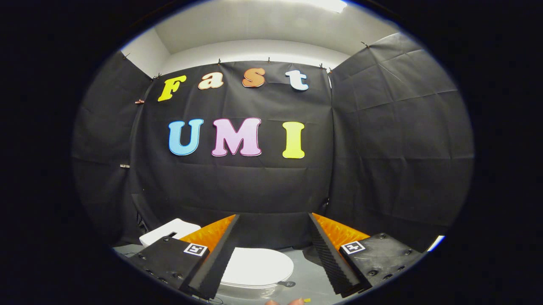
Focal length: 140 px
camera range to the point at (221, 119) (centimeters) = 95.4
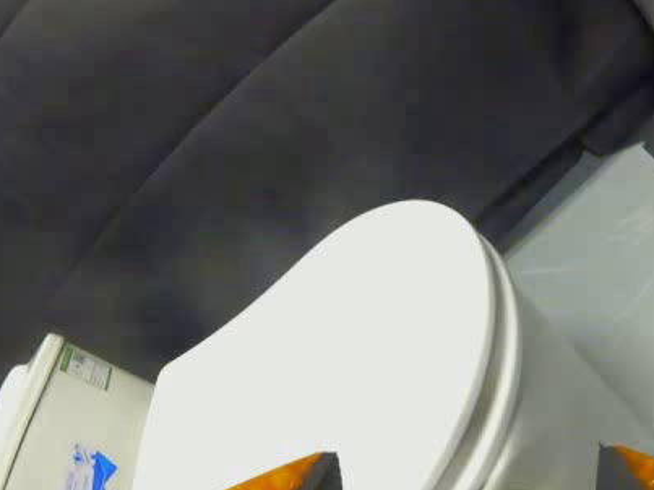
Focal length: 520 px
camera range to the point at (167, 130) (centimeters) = 83.7
